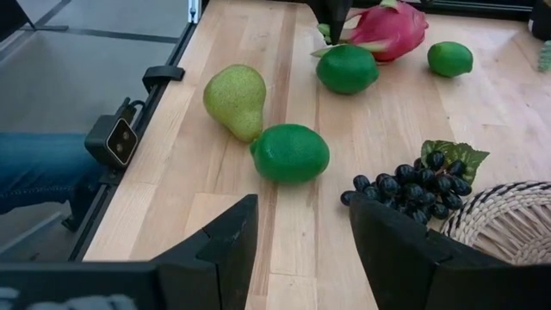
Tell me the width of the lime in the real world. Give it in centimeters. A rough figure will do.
8 centimeters.

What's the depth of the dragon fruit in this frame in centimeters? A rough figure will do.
41 centimeters.

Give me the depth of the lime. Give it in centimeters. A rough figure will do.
38 centimeters.

